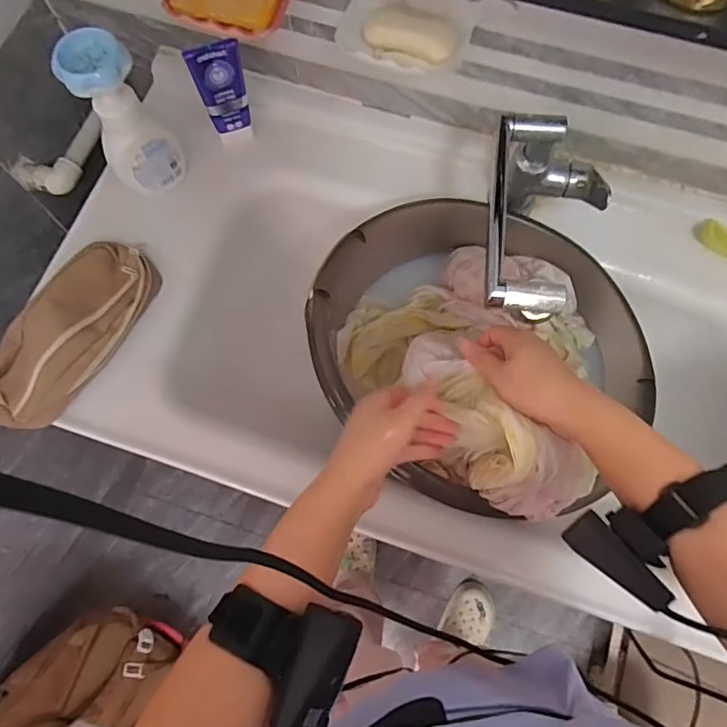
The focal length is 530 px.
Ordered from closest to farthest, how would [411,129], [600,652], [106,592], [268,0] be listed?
[268,0]
[411,129]
[600,652]
[106,592]

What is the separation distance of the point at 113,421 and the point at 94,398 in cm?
3.3

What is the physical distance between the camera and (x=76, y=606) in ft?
4.38

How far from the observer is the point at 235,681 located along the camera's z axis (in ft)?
1.04

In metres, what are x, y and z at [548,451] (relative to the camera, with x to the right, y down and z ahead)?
(0.146, 0.070, 0.414)

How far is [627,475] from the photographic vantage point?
356 millimetres

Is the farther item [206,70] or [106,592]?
[106,592]

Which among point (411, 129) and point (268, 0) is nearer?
point (268, 0)

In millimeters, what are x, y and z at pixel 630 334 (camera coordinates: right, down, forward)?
(314, -34, 619)

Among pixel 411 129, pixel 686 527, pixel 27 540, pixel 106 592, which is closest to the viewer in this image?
pixel 686 527

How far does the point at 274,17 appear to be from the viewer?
0.54m

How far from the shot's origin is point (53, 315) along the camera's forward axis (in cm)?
57.4

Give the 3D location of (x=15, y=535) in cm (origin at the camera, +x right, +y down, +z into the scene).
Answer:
(-70.5, 34.9, 106.4)

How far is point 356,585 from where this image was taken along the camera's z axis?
1.17 metres

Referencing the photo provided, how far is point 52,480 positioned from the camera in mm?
1077

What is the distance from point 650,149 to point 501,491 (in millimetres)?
441

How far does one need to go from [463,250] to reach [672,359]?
28.5 centimetres

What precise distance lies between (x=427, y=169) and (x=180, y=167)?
0.32m

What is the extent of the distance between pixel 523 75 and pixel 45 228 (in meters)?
0.72

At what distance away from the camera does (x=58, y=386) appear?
0.57m

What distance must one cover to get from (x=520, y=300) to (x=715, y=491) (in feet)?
0.69

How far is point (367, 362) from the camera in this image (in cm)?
63.3

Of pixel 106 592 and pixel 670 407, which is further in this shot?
pixel 106 592
